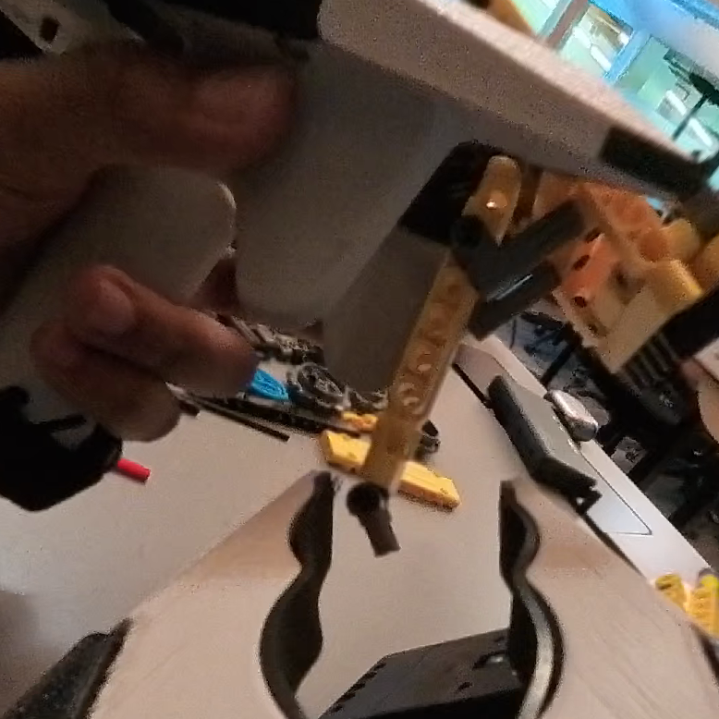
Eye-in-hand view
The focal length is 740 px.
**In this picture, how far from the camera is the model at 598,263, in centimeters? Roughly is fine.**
16 centimeters

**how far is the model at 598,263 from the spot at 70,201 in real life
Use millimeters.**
113 millimeters

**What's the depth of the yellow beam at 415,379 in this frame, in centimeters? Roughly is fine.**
16 centimeters

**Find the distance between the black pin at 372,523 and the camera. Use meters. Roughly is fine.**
0.16 meters

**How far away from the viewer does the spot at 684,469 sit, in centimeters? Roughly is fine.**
312 centimeters

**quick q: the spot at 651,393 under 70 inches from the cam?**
No

